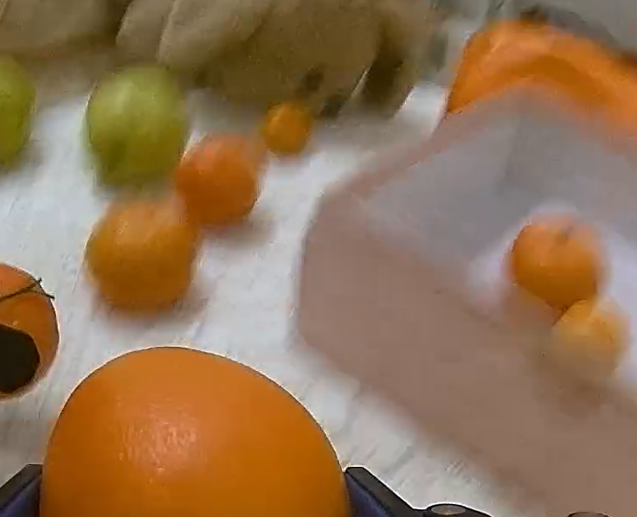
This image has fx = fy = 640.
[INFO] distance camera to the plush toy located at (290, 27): 0.374 metres.
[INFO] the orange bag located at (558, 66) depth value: 0.377 metres.
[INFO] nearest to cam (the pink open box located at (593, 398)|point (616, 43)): The pink open box located at (593, 398).
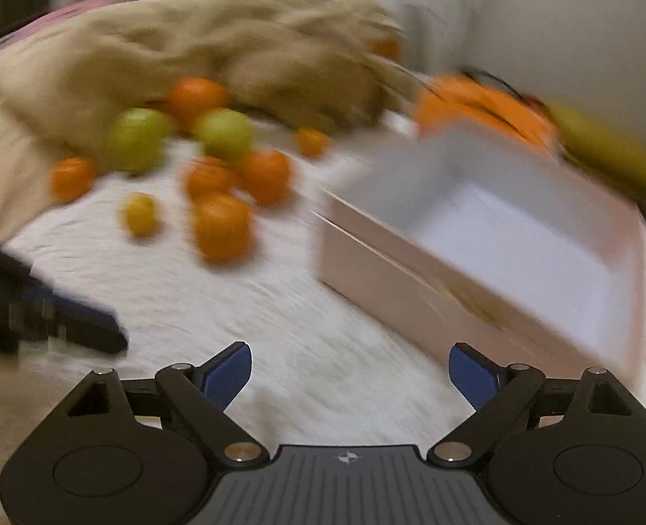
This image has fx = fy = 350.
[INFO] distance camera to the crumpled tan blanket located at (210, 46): 0.392 metres.
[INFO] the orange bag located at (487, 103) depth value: 0.306 metres.
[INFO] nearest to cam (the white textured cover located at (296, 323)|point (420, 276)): Point (420, 276).
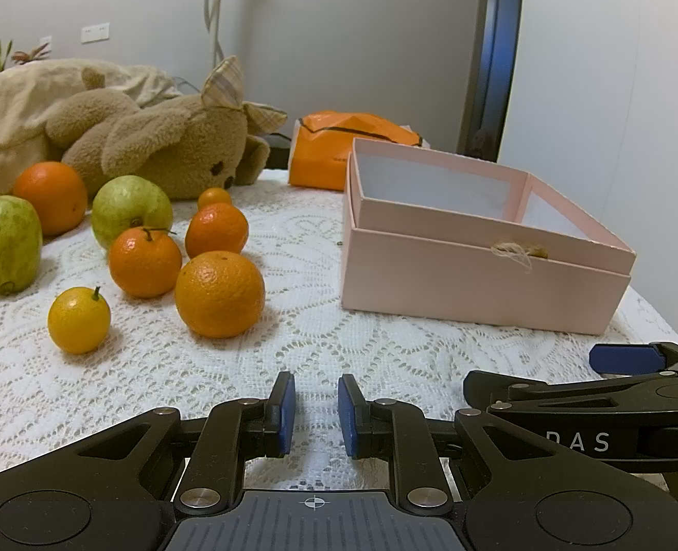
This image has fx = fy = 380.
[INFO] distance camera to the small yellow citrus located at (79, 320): 0.149 metres.
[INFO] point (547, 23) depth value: 0.668 metres.
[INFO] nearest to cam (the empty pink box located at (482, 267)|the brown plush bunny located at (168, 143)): The empty pink box.
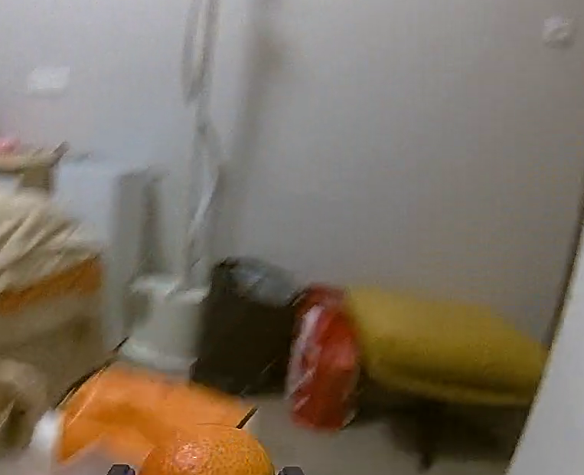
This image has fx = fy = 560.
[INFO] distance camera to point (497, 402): 1.468 metres.
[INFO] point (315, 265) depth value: 1.938 metres.
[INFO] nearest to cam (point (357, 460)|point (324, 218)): Point (357, 460).
